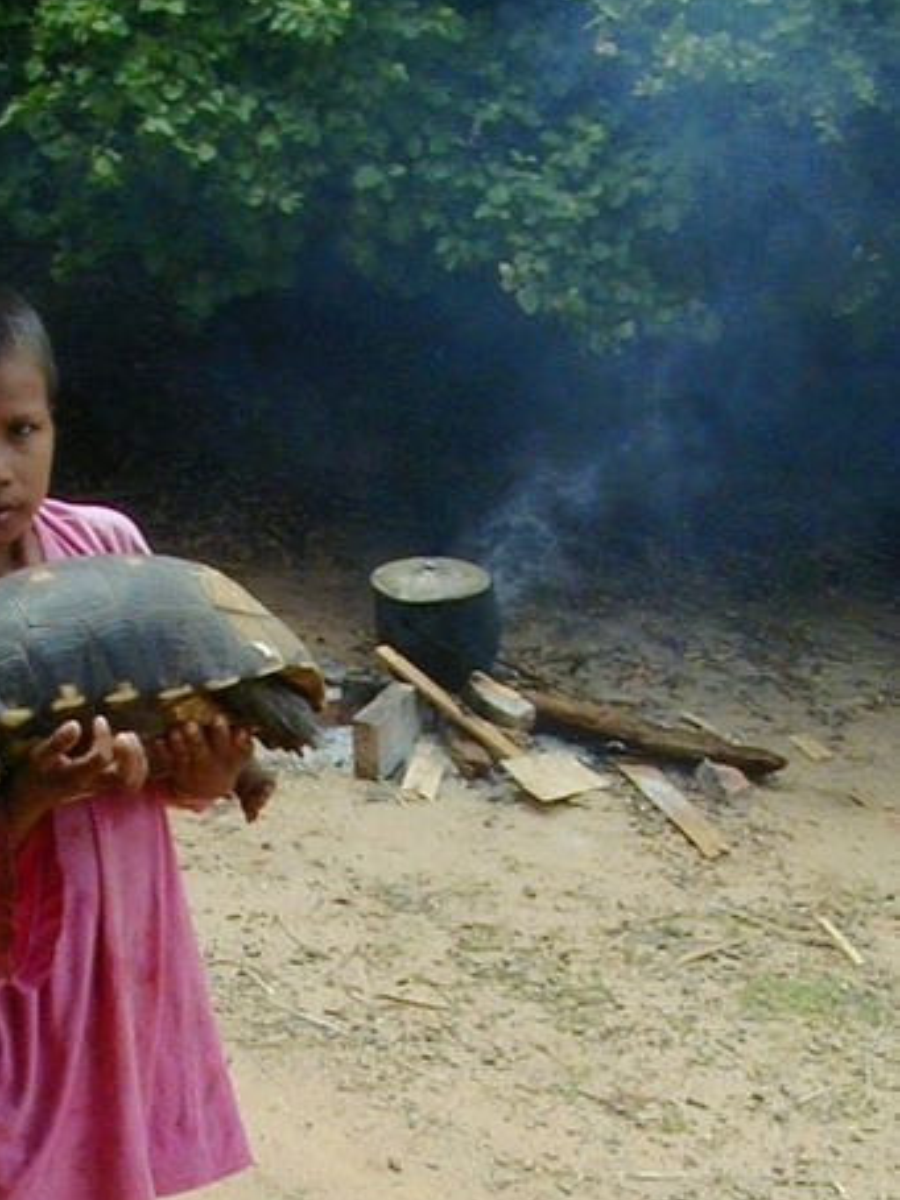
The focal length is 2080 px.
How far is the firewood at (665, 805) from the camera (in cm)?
538.7
